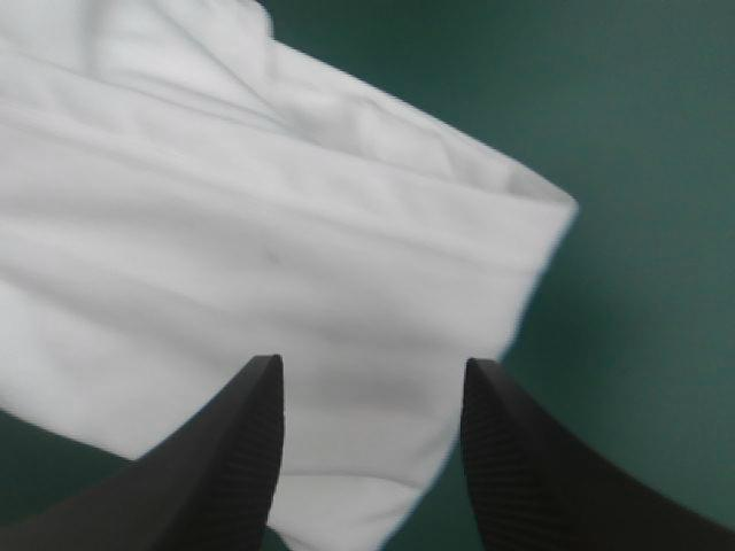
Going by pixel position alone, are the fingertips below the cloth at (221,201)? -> Yes.
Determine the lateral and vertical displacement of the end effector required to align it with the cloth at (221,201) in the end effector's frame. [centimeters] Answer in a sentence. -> Adjust 5.8 centimeters to the left and 1.3 centimeters up.
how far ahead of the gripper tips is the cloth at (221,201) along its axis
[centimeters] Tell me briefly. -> Approx. 10.9 centimeters.
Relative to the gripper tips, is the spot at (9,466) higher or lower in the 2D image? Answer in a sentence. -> In the 2D image, the spot at (9,466) appears lower than the gripper tips.
